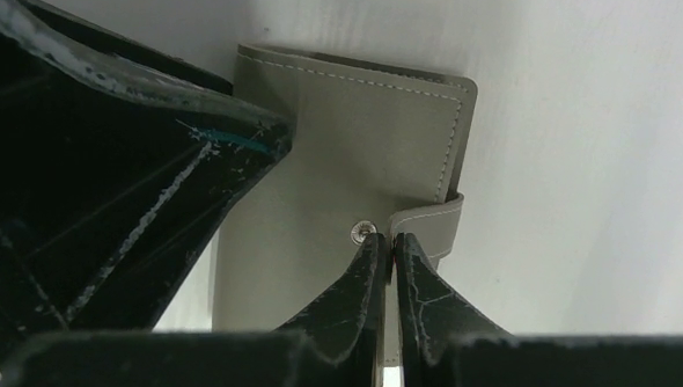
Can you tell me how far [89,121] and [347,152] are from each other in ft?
0.257

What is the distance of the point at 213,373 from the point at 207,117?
0.084m

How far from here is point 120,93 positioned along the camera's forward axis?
0.081m

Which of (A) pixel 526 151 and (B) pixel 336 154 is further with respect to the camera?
(A) pixel 526 151

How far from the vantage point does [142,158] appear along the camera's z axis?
3.97 inches

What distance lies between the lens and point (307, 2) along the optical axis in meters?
0.155

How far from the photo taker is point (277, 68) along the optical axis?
148 millimetres

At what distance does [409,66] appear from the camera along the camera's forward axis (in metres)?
0.171

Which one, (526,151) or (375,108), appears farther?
(526,151)

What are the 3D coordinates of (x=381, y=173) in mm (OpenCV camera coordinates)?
(13, -6, 153)

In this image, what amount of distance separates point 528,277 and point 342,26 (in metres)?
0.140

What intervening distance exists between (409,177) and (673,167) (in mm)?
149

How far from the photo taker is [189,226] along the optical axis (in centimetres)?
12.3

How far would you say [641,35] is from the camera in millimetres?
187

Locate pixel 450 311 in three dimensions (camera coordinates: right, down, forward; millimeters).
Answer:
(19, 20, 86)

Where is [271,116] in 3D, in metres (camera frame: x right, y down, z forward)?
(-0.018, -0.020, 0.132)

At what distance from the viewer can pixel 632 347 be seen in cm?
3.1

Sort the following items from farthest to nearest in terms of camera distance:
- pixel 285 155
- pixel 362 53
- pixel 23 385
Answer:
pixel 362 53, pixel 285 155, pixel 23 385

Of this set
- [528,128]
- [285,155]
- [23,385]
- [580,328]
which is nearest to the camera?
[23,385]

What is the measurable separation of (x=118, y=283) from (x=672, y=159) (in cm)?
22.8

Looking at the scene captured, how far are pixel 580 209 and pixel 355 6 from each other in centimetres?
13.4

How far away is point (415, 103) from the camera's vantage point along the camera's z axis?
14.6 cm
